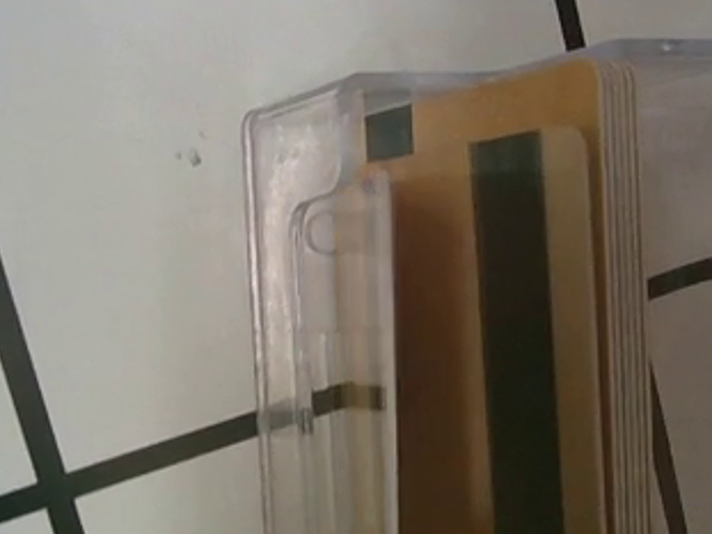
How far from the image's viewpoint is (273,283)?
136mm

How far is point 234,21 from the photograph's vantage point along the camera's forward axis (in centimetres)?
13.5

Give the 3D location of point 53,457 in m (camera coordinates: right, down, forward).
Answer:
(-0.043, 0.027, 0.128)

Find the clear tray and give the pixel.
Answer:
(310, 315)

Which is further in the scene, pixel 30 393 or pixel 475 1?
pixel 475 1

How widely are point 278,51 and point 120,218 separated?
0.034 meters

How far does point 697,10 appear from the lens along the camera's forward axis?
0.162m

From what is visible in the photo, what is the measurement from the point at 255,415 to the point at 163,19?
0.196ft

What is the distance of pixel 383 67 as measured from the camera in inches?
5.63

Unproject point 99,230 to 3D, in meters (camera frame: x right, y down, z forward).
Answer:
(-0.037, -0.005, 0.130)

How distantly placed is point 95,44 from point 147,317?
0.130 feet

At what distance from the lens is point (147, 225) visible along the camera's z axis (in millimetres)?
132

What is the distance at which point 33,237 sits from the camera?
5.00 inches

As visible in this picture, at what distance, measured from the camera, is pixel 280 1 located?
137 mm

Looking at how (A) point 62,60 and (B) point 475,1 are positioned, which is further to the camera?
(B) point 475,1

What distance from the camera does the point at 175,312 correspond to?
0.437 feet

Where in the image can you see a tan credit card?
(504, 360)
